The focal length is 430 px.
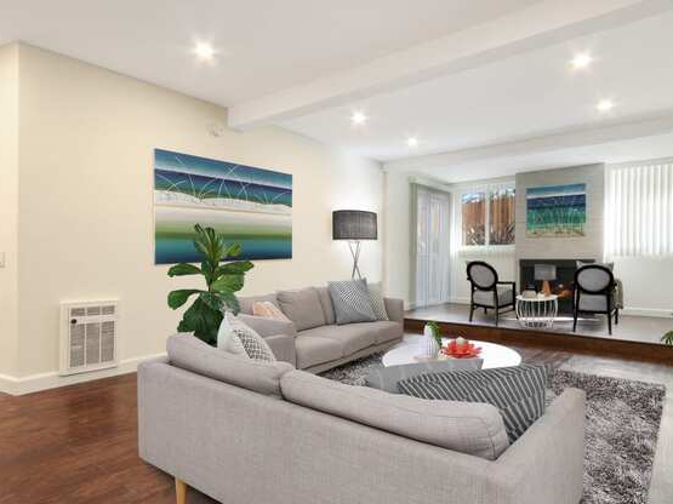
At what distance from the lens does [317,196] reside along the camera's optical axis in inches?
233

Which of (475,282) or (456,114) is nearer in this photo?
(456,114)

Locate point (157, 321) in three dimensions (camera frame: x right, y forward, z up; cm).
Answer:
(-174, 415, -67)

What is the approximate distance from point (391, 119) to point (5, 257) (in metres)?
3.97

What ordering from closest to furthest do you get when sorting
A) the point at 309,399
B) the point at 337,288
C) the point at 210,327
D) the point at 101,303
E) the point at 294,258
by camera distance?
the point at 309,399
the point at 210,327
the point at 101,303
the point at 337,288
the point at 294,258

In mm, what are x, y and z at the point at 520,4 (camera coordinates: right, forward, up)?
(1201, 2784, 1616)

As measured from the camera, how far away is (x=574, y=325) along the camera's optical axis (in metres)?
5.29

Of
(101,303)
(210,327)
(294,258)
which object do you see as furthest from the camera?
(294,258)

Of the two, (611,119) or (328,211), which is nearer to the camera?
(611,119)

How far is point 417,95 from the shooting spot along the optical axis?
4.27 meters

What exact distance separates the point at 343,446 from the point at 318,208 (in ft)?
16.0

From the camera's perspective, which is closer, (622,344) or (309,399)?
(309,399)

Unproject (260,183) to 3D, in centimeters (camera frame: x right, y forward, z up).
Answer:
(-91, 508, 81)

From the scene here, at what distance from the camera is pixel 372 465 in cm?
117

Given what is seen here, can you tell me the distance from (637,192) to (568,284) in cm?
181

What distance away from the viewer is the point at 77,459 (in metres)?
2.26

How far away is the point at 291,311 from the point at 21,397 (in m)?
2.15

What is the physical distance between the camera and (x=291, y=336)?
3269 millimetres

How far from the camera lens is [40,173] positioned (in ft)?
11.1

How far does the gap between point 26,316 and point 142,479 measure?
6.61 ft

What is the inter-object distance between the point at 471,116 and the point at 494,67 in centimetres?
126

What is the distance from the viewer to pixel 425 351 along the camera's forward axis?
120 inches

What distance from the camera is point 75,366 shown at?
11.6 feet
